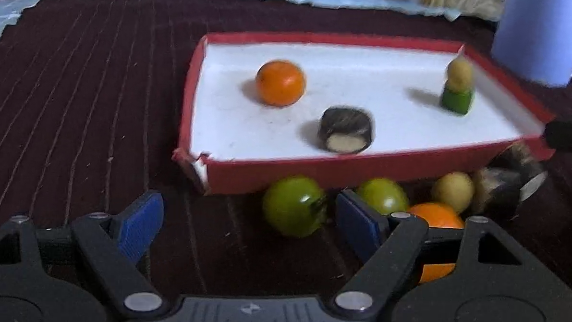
Input: Towing the orange at 281,81 and the green fruit at 294,203 away from the lens together, is the green fruit at 294,203 the trailing one?
Output: yes
Input: After exchanging the positions of the green fruit at 294,203 and the orange at 281,81, would the camera see the orange at 281,81 as the more distant of the two?
Output: no
Input: Someone directly behind the camera, looking where it looks, wants to face the dark cloth at 59,122. Should they turn right or left?
Output: left
Input: To keep a napkin apart from the dark cloth at 59,122, which side of the photo, right or left, should it be placed on?
Output: right
